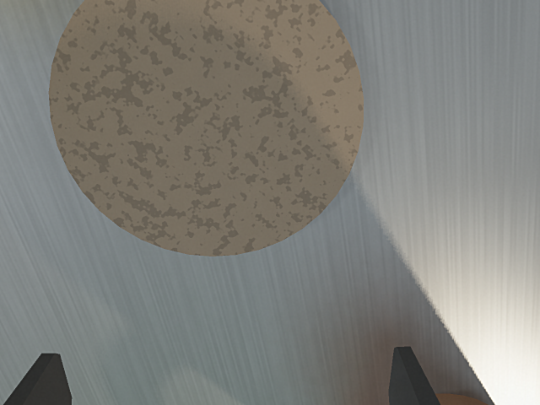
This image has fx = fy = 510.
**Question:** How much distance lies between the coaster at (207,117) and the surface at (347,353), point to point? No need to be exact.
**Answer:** Best guess: 108 millimetres.

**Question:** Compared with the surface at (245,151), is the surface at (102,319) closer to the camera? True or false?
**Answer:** false

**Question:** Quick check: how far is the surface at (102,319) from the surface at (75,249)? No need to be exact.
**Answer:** Around 31 millimetres, point to point.

